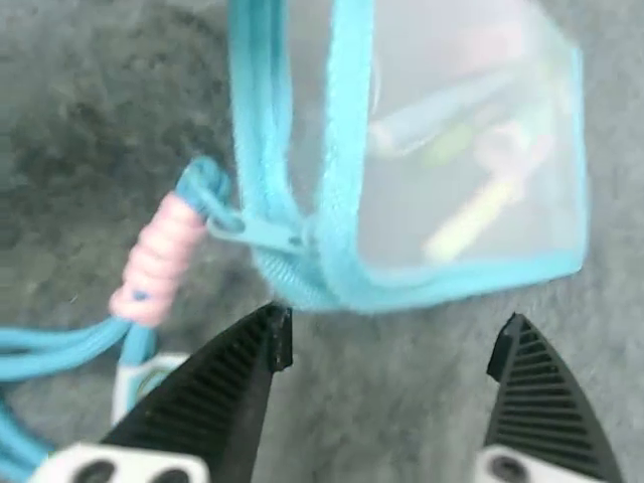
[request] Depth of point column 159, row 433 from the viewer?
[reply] 7.9 centimeters
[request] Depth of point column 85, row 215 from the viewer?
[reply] 18.3 centimeters
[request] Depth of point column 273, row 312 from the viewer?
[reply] 12.4 centimeters
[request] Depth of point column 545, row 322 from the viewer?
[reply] 24.8 centimeters
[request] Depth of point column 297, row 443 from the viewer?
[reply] 19.4 centimeters
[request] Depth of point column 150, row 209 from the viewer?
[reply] 19.2 centimeters
